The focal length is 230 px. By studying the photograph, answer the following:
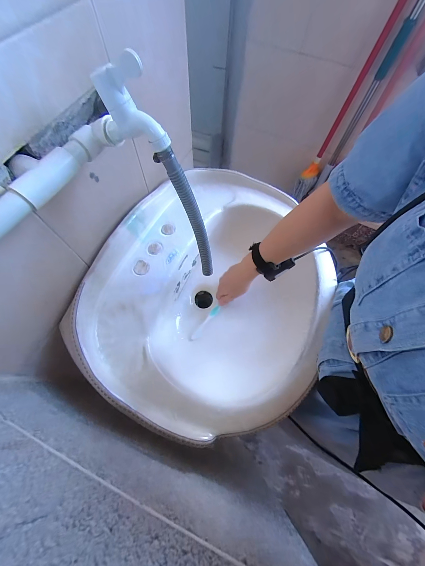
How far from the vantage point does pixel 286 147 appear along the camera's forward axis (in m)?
1.083

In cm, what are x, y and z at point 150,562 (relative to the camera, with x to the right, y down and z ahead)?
(-4.6, 20.7, 16.9)

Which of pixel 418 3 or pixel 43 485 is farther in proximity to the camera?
pixel 418 3

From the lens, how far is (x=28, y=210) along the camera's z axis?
0.786 ft

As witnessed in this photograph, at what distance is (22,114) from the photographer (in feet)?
0.763

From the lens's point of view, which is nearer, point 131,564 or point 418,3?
point 131,564

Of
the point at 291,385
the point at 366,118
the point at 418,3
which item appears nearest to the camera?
the point at 291,385

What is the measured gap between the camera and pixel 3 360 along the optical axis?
1.091 feet

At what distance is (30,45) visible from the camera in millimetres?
213

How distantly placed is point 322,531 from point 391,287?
126.1cm

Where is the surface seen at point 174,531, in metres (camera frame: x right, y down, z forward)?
(-0.035, 0.231, 0.212)

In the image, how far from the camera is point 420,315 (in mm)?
168

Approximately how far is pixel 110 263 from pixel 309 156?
111.2 cm

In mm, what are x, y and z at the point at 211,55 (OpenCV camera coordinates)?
(-5, -897, 900)

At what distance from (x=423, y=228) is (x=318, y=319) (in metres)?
0.310

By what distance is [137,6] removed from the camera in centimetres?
30.4

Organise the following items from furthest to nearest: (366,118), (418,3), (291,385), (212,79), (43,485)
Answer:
1. (212,79)
2. (366,118)
3. (418,3)
4. (291,385)
5. (43,485)

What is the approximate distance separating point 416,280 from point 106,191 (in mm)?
417

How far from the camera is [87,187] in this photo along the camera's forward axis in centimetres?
33.7

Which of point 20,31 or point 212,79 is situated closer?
point 20,31

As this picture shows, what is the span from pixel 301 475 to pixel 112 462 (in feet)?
3.486

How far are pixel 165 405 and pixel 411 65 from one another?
120.2cm

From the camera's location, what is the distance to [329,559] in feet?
2.949
